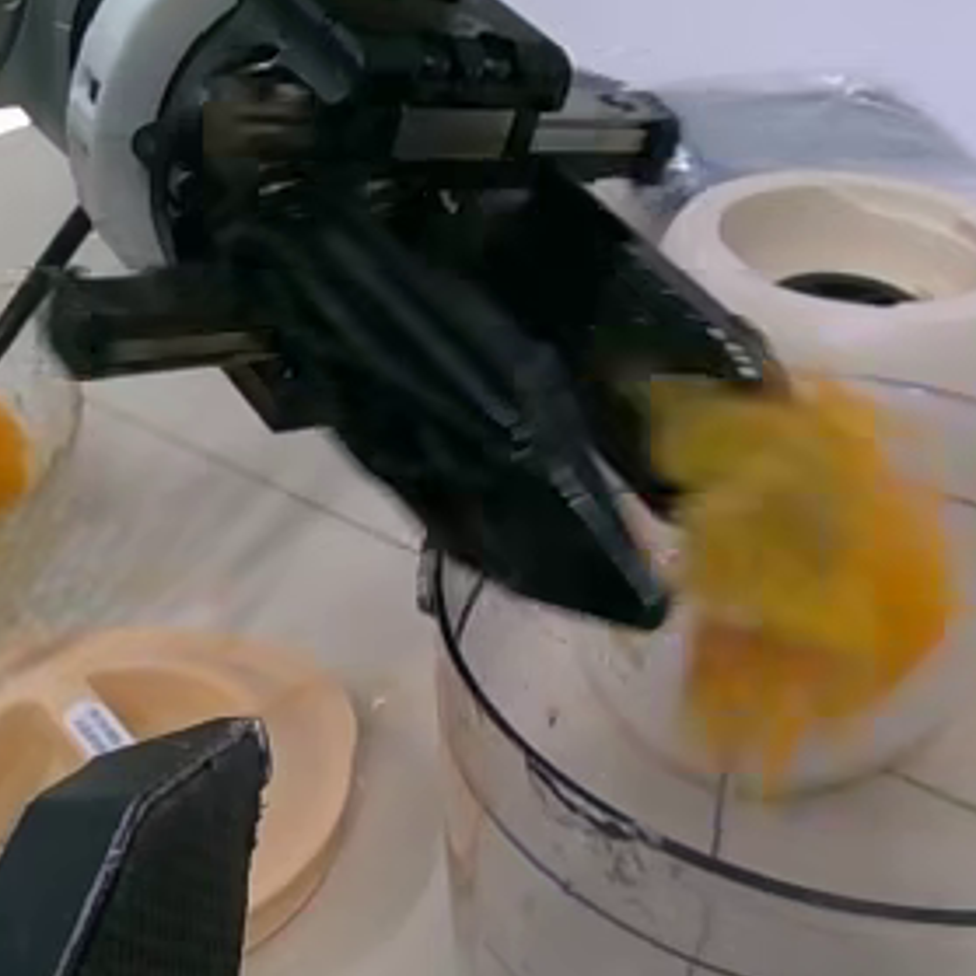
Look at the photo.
Tell me the width of the blurred orange segment at x=813, y=554 in the real world. Give it in centimeters. A rough figure will do.
3 centimetres
